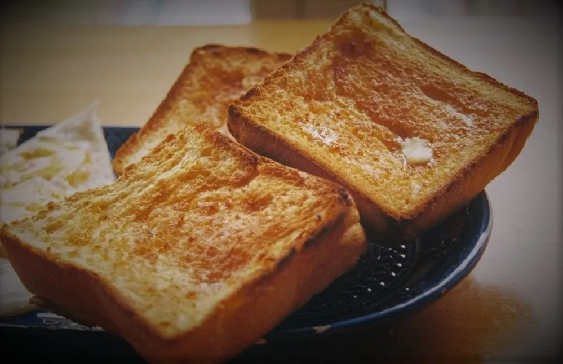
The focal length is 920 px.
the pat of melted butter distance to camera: 37 cm
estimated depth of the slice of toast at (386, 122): 38 cm
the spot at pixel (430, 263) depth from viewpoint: 35 cm
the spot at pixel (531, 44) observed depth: 39 cm
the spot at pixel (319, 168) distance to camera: 36 cm
